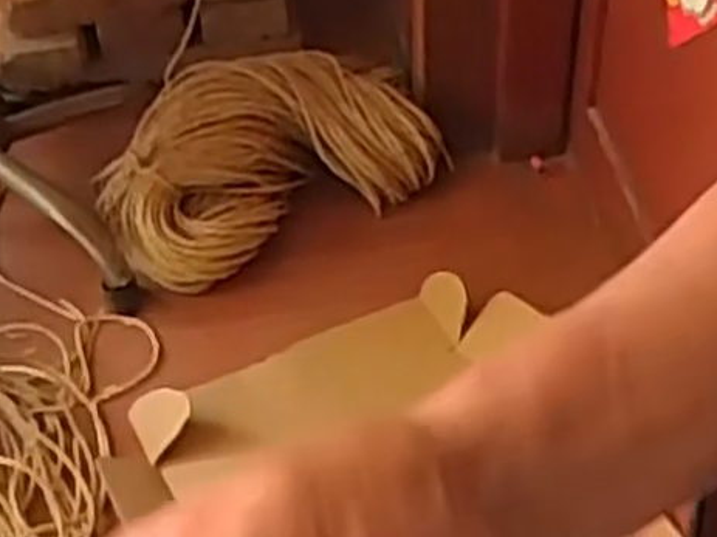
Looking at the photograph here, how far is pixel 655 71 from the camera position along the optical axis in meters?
1.04

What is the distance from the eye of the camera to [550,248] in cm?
128.3

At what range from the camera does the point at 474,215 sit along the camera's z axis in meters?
1.30

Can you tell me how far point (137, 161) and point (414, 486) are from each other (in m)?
0.96

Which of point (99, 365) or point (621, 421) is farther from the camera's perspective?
point (99, 365)

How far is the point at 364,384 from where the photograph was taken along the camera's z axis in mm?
1110

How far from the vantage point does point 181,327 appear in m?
1.17

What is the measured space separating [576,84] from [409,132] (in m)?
0.19

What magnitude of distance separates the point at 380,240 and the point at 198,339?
225 mm

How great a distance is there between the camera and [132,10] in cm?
137.9

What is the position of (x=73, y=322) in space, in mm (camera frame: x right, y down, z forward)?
(-287, 54, 1164)

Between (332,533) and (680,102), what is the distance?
798 mm

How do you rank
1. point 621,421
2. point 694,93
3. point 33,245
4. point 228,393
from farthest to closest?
point 33,245
point 228,393
point 694,93
point 621,421

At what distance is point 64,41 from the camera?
137.6 centimetres

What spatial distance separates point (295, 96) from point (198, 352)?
29.8 centimetres

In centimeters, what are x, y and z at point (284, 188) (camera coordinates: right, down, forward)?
(-8.1, -8.6, 127.3)

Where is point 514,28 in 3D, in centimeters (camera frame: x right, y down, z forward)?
(16.2, -25.0, 126.8)

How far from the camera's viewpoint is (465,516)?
0.28 meters

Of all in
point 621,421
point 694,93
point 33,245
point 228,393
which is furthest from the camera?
point 33,245

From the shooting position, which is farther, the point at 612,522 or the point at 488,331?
the point at 488,331

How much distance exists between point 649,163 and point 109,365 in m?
0.54

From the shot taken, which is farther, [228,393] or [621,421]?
[228,393]

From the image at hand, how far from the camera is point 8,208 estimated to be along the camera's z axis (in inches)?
51.89
